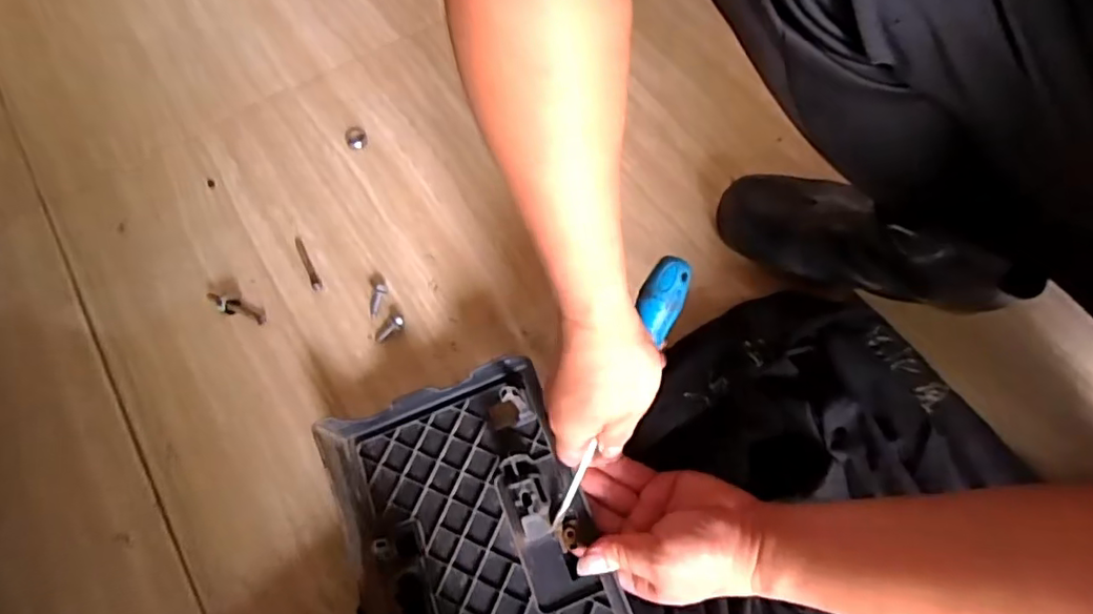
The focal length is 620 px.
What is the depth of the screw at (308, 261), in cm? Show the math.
Endpoints: (296, 236), (319, 291)
Real span ≈ 5.3 cm
Apparent span = √((319 − 296)² + (291 − 236)²) = 60 px
Distance = focal length × real span / apparent span = 620 × 5.3 / 60 = 54.8 cm
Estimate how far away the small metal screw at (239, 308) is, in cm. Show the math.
Endpoints: (207, 298), (264, 315)
Real span ≈ 5.1 cm
Apparent span = √((264 − 207)² + (315 − 298)²) = 59 px
Distance = focal length × real span / apparent span = 620 × 5.1 / 59 = 53.6 cm
